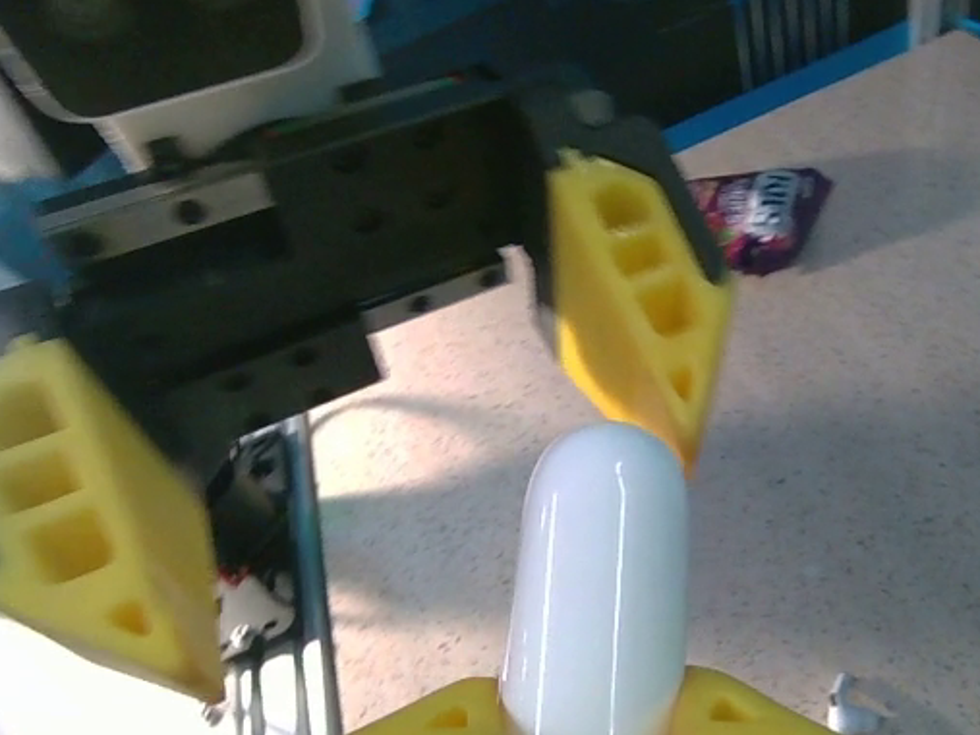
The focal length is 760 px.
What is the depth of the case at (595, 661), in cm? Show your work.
Actual size ≈ 2.0 cm
Endpoints: (506, 651), (683, 672)
Apparent size = sqrt((683 - 506)^2 + (672 - 651)^2) = 178 px
Distance = focal length * actual size / apparent size = 760 * 2.0 / 178 = 8.5 cm
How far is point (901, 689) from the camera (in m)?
0.37
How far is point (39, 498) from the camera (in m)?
0.12
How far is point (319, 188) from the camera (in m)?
0.15
